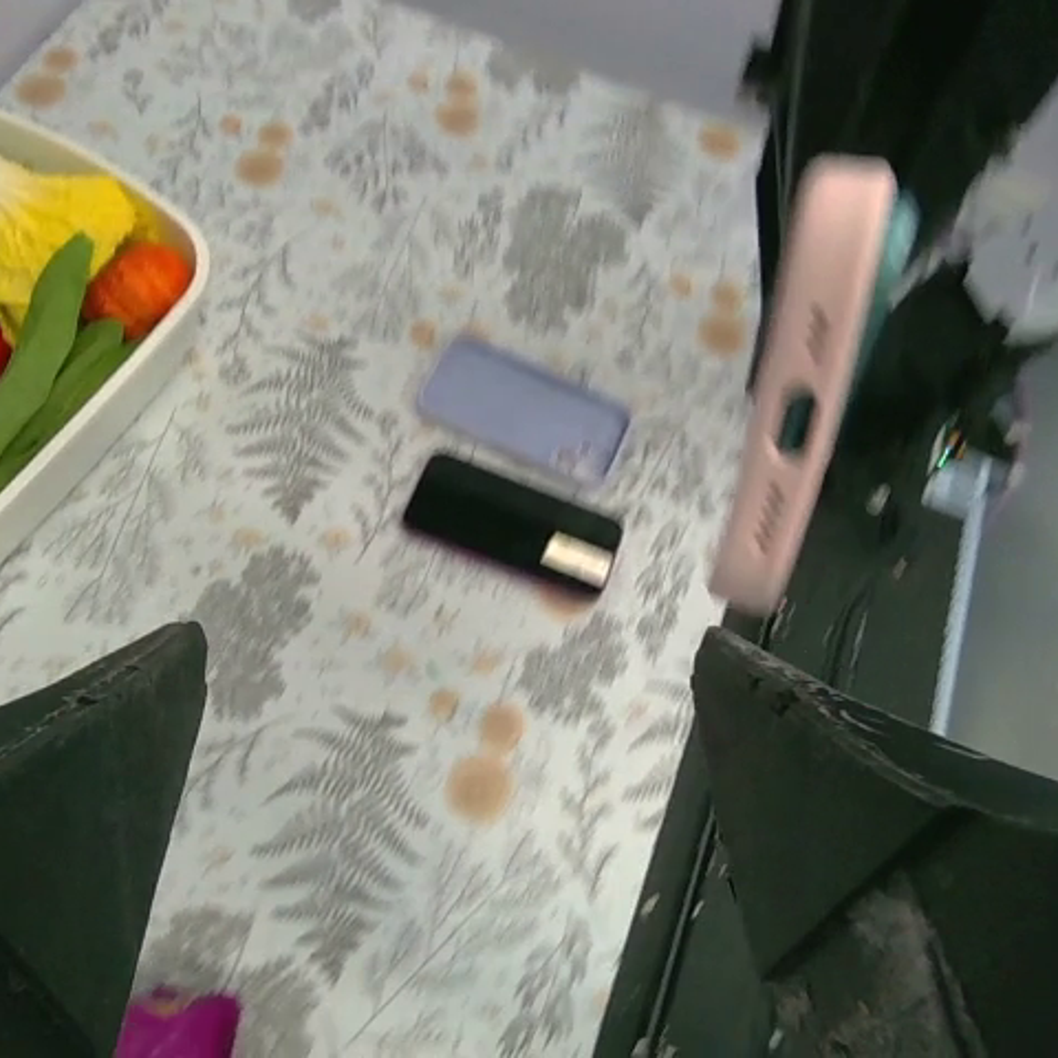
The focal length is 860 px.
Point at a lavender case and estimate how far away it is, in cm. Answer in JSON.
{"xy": [483, 391], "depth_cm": 64.2}
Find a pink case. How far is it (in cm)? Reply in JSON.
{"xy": [845, 197], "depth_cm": 12.4}
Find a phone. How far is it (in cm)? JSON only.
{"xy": [547, 538], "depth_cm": 59.5}
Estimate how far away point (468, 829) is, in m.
0.523
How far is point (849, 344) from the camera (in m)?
0.129
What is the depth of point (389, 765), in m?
0.533
